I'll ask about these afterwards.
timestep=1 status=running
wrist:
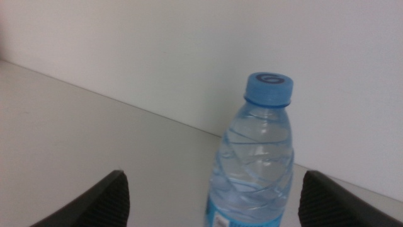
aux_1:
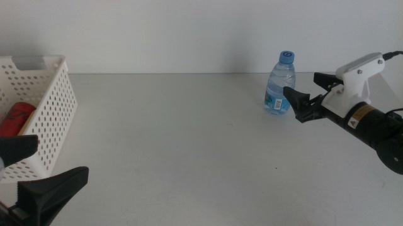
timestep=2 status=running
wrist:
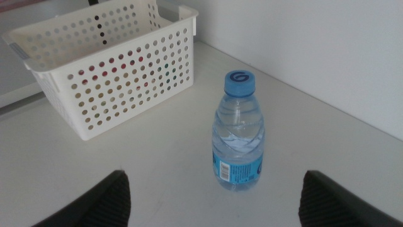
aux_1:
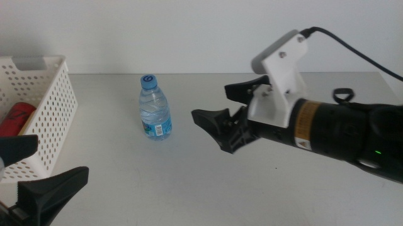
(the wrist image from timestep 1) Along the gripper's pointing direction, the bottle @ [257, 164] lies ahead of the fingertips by 7.7 centimeters.
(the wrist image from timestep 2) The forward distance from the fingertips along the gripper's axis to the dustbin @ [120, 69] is 33.4 centimeters.
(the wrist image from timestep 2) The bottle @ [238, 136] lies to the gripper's right.
